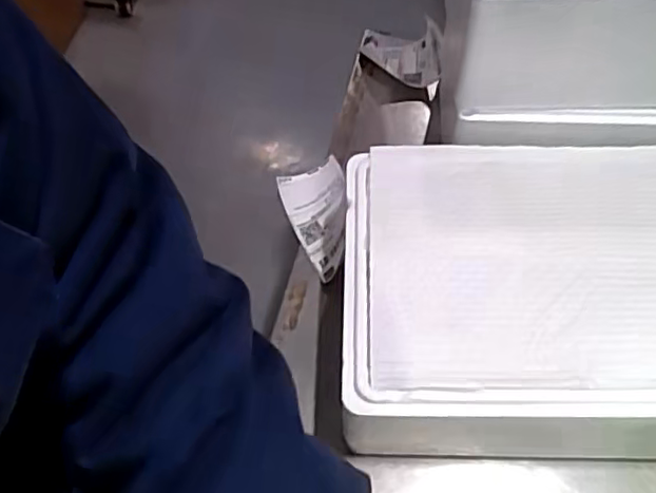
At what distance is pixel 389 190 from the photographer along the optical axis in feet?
1.763

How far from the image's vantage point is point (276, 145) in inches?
81.56

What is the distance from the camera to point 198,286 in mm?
327

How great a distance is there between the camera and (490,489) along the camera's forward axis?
0.541 m

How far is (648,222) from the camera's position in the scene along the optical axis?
501 millimetres

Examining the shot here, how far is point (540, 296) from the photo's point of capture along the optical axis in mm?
472

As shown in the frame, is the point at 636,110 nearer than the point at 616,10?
No

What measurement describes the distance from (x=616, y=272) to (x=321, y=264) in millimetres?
269

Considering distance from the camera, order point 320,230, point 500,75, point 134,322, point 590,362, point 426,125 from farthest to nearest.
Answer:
point 426,125
point 320,230
point 500,75
point 590,362
point 134,322

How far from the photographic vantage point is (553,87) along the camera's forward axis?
561mm

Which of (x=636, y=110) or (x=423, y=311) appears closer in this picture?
(x=423, y=311)

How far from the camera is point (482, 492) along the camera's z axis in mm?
540

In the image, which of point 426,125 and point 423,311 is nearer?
point 423,311

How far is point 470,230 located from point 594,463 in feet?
0.708

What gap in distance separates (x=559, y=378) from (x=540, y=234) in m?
0.109

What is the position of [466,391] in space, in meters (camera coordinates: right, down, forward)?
(0.095, 0.098, 0.454)

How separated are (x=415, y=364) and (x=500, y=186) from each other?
16.7cm

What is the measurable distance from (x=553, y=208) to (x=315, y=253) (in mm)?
234

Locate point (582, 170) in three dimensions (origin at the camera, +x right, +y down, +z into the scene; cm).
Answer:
(20.6, -6.2, 53.5)

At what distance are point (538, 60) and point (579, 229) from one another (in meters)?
0.145

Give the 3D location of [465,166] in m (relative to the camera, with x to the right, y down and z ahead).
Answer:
(0.115, -0.067, 0.551)

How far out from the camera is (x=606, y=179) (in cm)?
52.9

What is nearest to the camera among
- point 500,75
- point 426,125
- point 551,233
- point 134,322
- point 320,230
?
point 134,322
